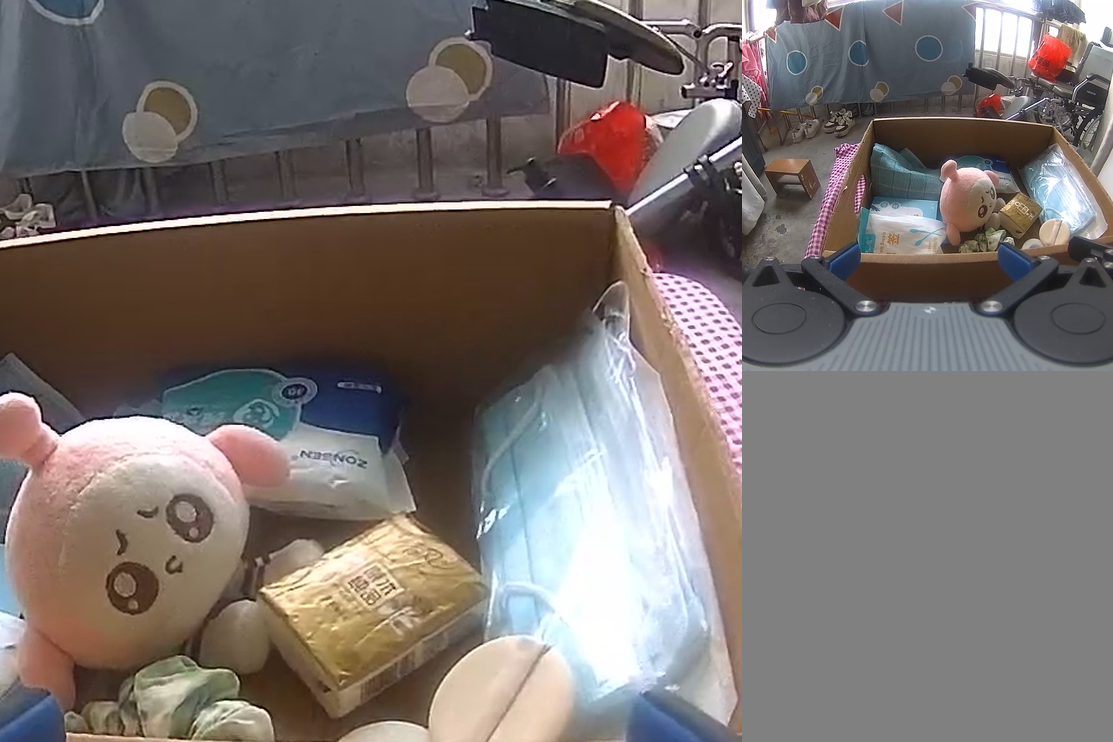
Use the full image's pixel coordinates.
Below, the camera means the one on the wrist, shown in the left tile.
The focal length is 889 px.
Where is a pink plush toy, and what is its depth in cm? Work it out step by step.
Position in the image: (124, 548)
Opposite edges: (97, 670), (134, 417)
Apparent size = sqrt((134 - 97)^2 + (670 - 417)^2) = 256 px
Actual size: about 9.8 cm
Depth = focal length * actual size / apparent size = 889 * 9.8 / 256 = 34.0 cm
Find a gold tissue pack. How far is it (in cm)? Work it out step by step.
Position in the image: (372, 603)
Opposite edges: (284, 660), (453, 549)
Apparent size = sqrt((453 - 284)^2 + (660 - 549)^2) = 202 px
Actual size: about 7.9 cm
Depth = focal length * actual size / apparent size = 889 * 7.9 / 202 = 34.8 cm
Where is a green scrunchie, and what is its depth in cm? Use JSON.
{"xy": [177, 698], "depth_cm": 29.9}
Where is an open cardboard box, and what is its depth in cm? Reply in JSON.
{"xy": [282, 253], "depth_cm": 40.5}
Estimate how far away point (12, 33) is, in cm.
146.1
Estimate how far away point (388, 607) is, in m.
0.332
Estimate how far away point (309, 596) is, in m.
0.333
